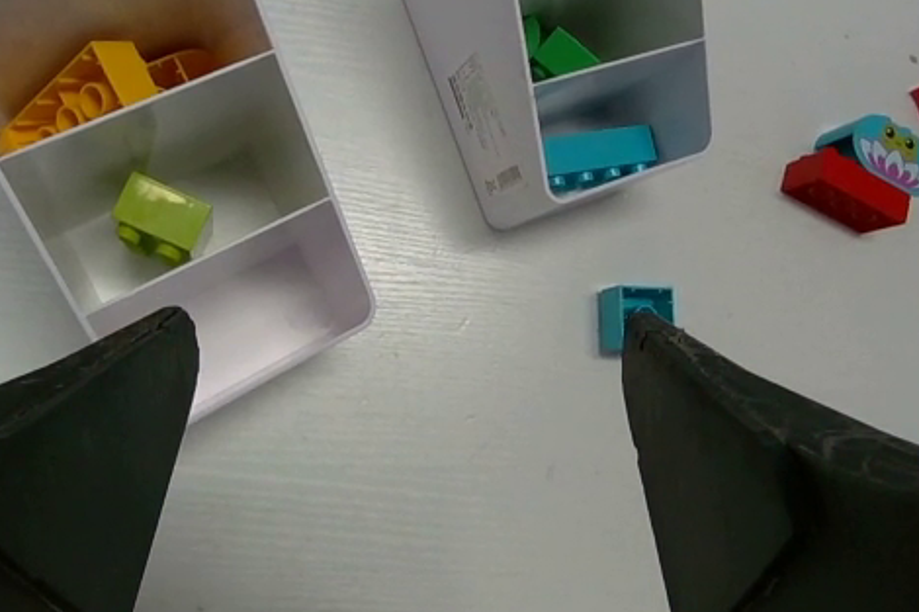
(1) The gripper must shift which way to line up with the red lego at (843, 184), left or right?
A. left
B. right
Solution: B.
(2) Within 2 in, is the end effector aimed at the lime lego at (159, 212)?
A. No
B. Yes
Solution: A.
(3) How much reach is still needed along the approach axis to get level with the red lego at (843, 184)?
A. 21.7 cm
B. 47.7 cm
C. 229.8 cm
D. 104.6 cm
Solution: A.
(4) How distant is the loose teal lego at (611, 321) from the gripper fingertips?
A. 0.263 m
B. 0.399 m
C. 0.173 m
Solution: A.
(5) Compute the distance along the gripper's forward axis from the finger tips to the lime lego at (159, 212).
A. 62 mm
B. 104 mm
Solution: B.
